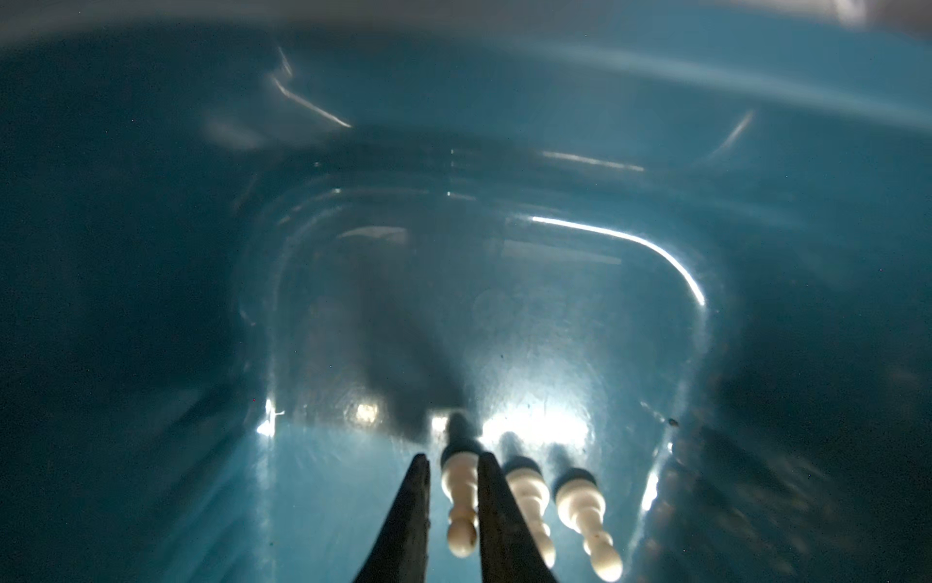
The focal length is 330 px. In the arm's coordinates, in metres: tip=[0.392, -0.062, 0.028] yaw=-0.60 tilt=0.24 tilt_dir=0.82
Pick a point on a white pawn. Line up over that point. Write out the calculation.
White pawn: at (459, 485)
Where the gripper would land: (450, 452)
Error right in the image ≈ 0.003 m
Error up in the image ≈ -0.006 m
Image right, in the arm's axes = (cos(yaw), sin(yaw)) = (cos(-0.60), sin(-0.60)) = (0.825, -0.565)
Image up, in the arm's axes = (-sin(yaw), cos(yaw)) = (0.565, 0.825)
Move = error right × image right + error up × image up = 0.003 × (0.825, -0.565) + (-0.006) × (0.565, 0.825) = (-0.001, -0.007) m
New position = tip + move = (0.392, -0.062) + (-0.001, -0.007) = (0.391, -0.069) m
Distance to move = √((-0.001)² + (-0.007)²) = 0.007 m
Lined up before the move (within 0.02 m)? 0.007 < 0.02, so yes
